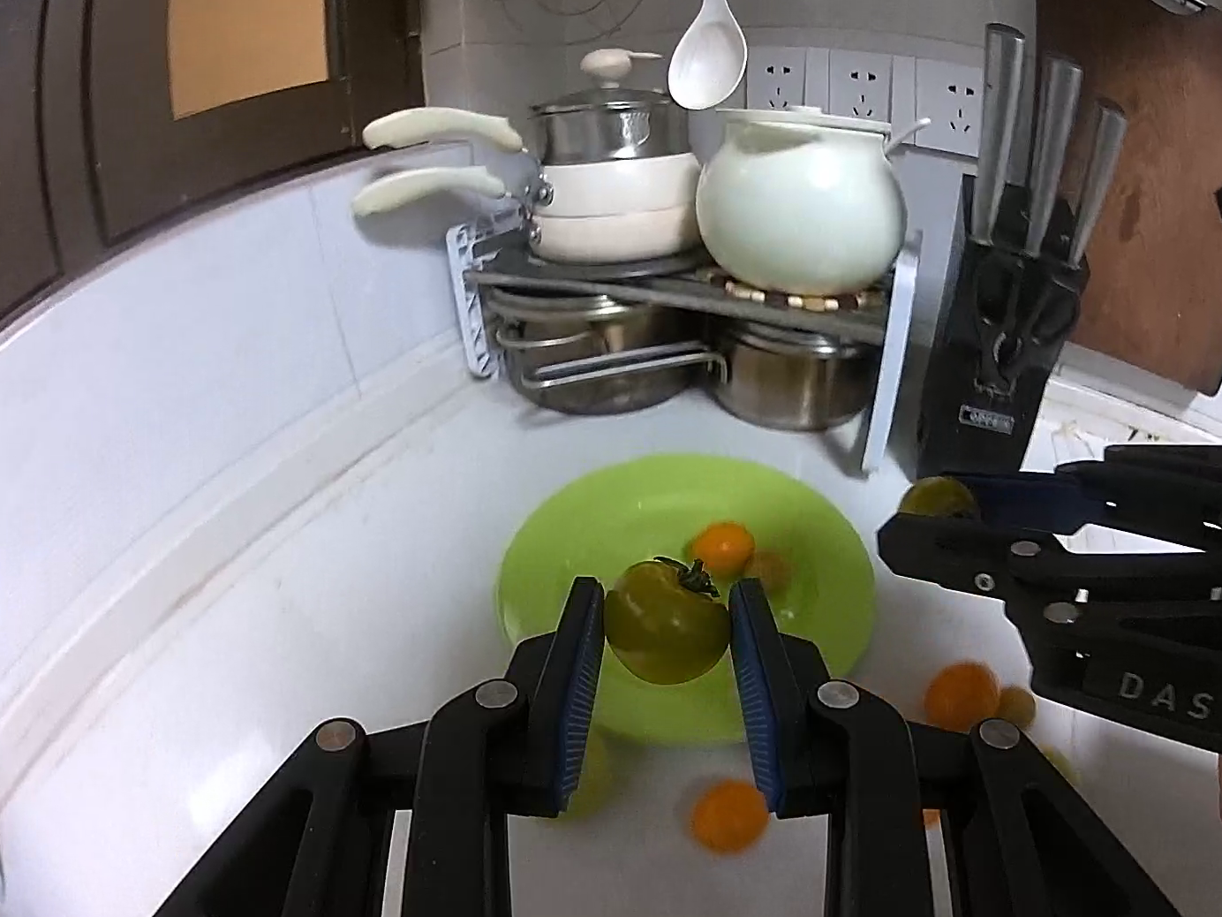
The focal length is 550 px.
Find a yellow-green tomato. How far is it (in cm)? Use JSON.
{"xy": [664, 618], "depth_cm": 11.1}
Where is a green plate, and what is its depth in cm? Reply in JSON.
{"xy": [625, 515], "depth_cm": 36.8}
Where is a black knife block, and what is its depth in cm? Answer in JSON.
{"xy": [1007, 319], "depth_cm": 28.8}
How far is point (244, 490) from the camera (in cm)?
33.6
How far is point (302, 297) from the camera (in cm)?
35.8
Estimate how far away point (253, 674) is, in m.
0.253
